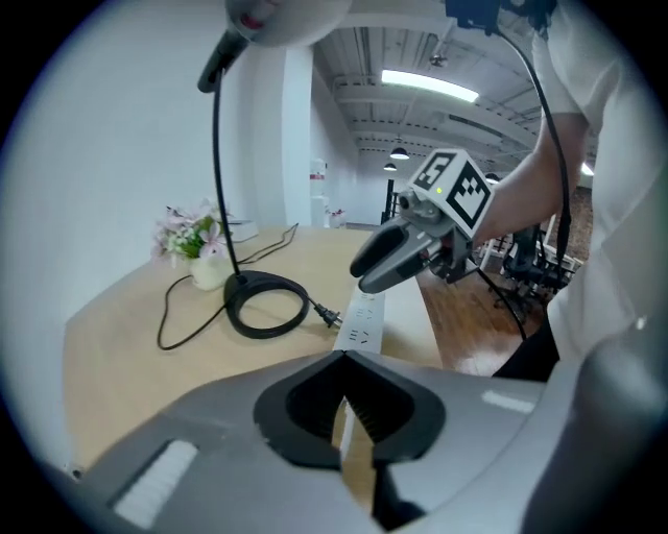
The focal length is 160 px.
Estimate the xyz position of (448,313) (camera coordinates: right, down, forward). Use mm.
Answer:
(1122, 432, 1343)

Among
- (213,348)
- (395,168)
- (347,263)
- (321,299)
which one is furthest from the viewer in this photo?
(395,168)

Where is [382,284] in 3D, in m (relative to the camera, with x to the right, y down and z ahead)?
(0.054, 0.016, 0.175)

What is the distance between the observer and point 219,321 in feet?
0.74

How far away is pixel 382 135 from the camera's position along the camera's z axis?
3.21 meters

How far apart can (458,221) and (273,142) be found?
1.23 metres

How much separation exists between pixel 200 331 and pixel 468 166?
1.360 feet

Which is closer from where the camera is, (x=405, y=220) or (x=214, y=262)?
(x=405, y=220)

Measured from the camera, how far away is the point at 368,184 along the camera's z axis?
13.202 feet

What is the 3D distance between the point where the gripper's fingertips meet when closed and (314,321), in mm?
155

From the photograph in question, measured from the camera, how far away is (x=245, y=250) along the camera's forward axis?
52.5 centimetres

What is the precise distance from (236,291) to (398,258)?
0.30 m

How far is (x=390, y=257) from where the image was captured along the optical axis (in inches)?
6.87

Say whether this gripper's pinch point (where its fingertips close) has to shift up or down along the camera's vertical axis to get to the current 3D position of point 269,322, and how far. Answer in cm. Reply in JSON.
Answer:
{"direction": "down", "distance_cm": 3.4}

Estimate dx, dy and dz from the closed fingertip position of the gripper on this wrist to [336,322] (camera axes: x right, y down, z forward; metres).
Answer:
(-0.005, 0.034, 0.143)

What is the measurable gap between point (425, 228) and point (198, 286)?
0.45 metres

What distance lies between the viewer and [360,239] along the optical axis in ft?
2.23

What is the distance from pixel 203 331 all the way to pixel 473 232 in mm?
390

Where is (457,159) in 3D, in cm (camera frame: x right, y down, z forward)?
(12.6, -11.4, 11.8)

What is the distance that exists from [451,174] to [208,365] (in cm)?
35.2

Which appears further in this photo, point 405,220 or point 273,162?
point 273,162

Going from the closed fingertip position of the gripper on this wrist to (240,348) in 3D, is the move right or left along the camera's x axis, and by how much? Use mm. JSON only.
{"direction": "left", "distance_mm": 139}

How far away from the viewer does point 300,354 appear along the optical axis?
194 mm

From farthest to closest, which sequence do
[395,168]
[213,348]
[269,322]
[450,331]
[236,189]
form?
[395,168] → [450,331] → [236,189] → [269,322] → [213,348]

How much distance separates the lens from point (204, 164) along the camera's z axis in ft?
1.80

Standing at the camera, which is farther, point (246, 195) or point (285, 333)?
point (246, 195)

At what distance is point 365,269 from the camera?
0.21 metres
